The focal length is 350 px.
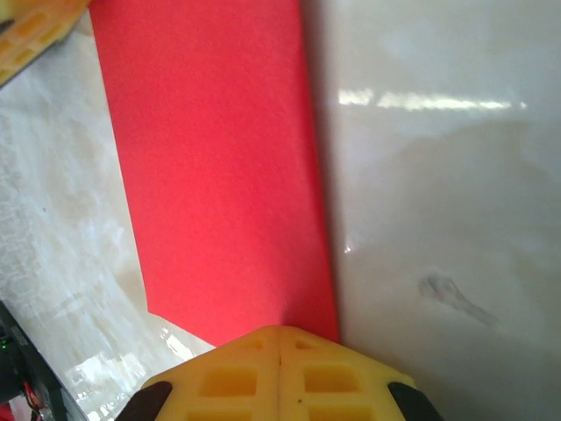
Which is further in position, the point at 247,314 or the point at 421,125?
the point at 247,314

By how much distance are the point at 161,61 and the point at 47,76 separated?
0.097 meters

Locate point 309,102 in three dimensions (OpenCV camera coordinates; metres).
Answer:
(0.006, -0.023, 0.070)

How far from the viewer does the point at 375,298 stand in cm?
7.2

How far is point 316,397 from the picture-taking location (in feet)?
0.193

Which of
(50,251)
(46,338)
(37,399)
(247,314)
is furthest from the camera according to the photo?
(37,399)

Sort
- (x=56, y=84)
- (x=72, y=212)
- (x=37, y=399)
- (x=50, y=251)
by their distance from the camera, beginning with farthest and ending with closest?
(x=37, y=399) > (x=50, y=251) > (x=72, y=212) > (x=56, y=84)

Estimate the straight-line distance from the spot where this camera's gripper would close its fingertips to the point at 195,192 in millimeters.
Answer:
49

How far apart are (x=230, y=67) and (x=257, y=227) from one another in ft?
0.127

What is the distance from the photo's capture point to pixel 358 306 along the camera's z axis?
7.6 centimetres

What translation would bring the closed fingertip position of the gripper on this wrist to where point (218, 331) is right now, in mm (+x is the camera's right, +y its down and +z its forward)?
(-21, 3, 18)

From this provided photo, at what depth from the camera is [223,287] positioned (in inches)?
4.05

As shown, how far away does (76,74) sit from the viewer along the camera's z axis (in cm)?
13.7

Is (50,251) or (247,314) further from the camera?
(50,251)

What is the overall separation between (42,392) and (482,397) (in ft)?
1.256

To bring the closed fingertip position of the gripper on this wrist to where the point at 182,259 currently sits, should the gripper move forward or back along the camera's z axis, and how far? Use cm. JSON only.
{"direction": "forward", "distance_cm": 2.1}

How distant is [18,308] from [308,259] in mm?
375

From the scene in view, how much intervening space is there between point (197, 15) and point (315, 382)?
0.289ft

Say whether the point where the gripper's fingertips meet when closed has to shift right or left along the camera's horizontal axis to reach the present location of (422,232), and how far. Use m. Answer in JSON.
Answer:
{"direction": "right", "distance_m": 0.025}

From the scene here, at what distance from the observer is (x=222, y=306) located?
105 millimetres

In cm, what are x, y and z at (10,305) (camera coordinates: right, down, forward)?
(-28.7, 9.7, 36.1)

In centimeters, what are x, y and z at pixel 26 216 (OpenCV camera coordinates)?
(-17.7, 0.1, 23.7)

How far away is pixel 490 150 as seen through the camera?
5.3 centimetres

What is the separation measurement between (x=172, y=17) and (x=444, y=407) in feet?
0.362

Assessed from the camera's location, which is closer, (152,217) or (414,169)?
(414,169)

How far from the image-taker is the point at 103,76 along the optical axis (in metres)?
0.119

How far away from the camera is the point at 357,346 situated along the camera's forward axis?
7.8 centimetres
